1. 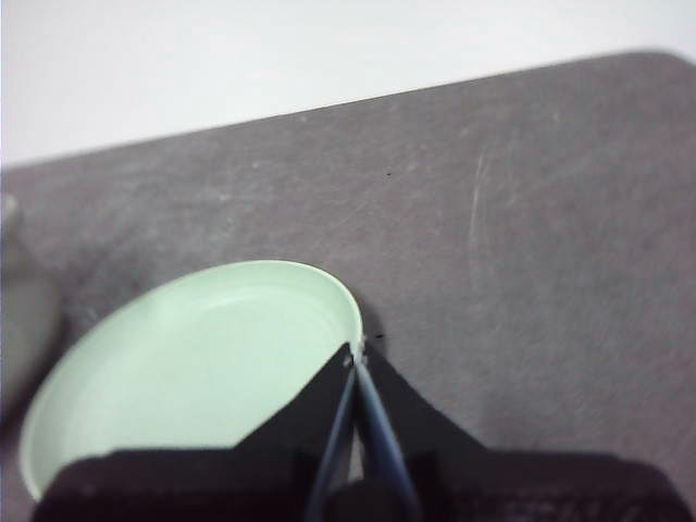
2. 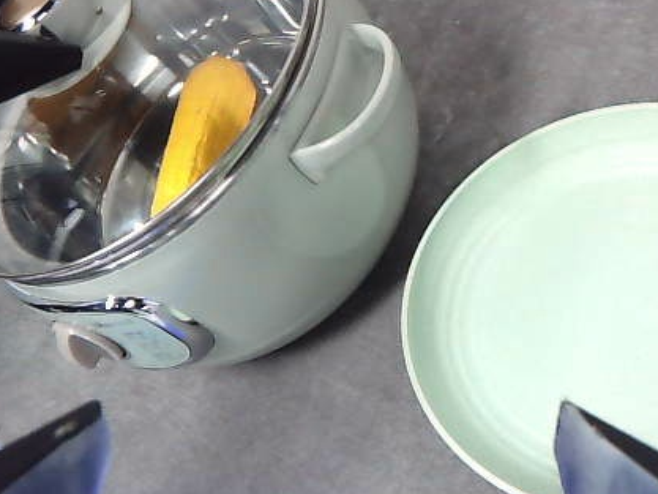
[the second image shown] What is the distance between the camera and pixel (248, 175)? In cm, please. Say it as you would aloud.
thirty-one centimetres
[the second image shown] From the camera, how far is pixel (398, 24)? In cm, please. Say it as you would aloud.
fifty centimetres
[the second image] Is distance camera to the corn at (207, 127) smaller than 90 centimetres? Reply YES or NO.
YES
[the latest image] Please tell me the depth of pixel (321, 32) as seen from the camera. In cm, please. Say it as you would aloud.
thirty-two centimetres
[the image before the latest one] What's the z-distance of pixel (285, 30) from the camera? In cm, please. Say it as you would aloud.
seventy centimetres
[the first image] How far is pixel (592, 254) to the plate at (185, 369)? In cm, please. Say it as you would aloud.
twenty-eight centimetres
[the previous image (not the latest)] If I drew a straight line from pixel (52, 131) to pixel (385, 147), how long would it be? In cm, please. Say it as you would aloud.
sixty centimetres
